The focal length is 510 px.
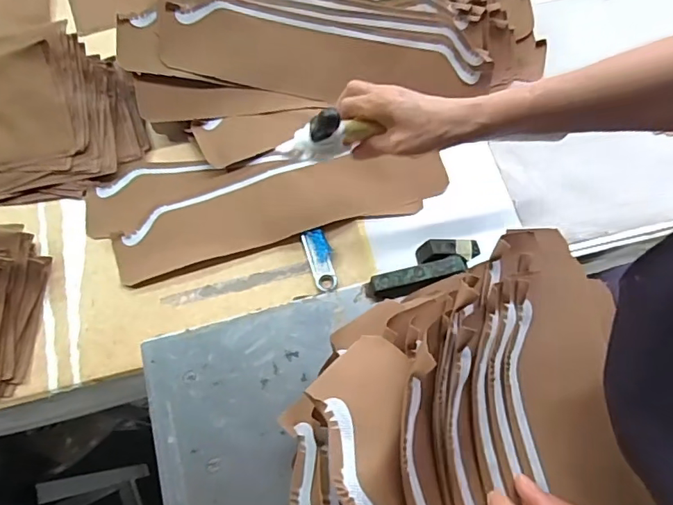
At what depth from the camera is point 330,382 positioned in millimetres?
343

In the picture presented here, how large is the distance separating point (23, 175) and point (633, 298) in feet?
2.157

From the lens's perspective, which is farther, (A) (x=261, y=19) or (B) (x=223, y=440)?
(A) (x=261, y=19)

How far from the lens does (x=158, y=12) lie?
61.0cm

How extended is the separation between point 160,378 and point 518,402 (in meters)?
0.289

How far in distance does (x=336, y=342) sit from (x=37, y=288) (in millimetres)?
385

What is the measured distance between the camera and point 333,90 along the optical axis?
668 millimetres

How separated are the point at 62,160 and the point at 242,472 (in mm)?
452

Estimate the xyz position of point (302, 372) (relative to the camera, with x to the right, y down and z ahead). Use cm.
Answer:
(-2.9, 10.3, 43.4)

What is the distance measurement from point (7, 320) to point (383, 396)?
45.1 centimetres

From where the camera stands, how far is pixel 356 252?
604 mm

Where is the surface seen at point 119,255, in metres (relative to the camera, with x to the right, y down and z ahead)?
(-0.260, 0.003, 0.598)

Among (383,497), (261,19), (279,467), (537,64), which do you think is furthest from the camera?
(537,64)

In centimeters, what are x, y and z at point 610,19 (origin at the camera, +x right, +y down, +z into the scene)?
(41.4, -35.1, 78.7)

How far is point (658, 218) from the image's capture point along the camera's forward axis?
2.021 feet

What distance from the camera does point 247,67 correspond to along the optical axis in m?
0.646

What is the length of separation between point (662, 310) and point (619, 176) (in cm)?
41.3

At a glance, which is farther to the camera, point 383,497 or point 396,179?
point 396,179

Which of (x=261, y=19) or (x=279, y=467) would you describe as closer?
(x=279, y=467)

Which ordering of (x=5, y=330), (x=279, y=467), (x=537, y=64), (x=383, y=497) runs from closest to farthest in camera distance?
(x=383, y=497) < (x=279, y=467) < (x=5, y=330) < (x=537, y=64)

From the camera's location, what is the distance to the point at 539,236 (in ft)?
1.403

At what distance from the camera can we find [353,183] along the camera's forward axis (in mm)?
625

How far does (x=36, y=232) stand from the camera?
60.8cm
